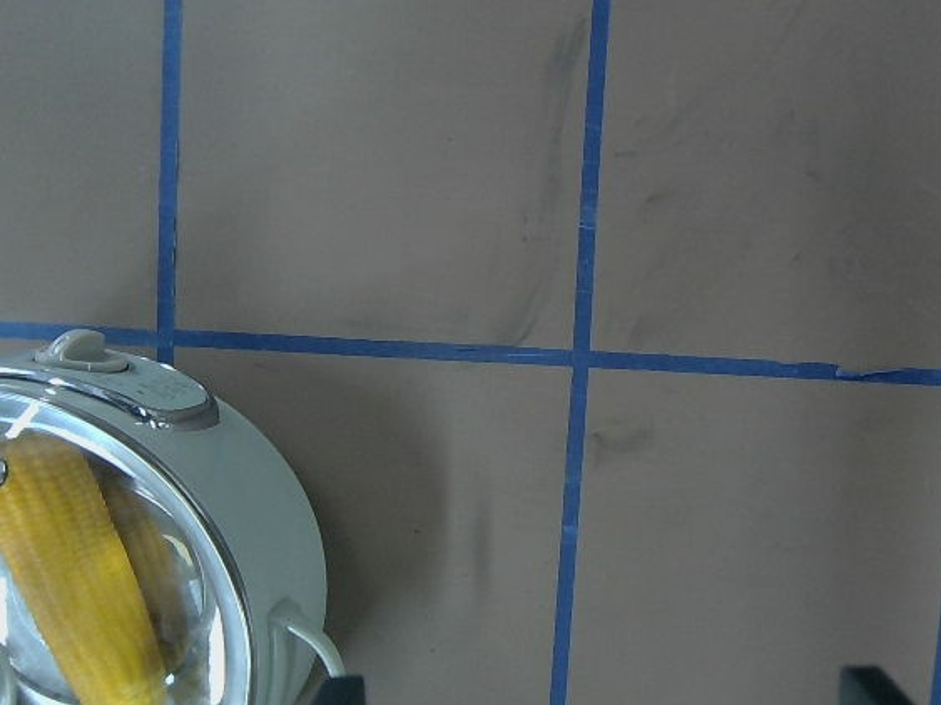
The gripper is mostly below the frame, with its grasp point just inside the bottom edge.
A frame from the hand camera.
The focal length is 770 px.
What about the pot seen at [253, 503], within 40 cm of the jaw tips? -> yes
